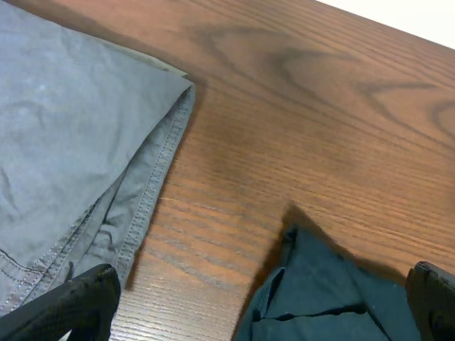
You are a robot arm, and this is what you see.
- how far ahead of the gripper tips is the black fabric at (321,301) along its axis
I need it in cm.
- Looks like 14.3 cm.
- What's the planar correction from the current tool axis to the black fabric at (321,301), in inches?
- You'd move 2.2 in right and 6.9 in down.
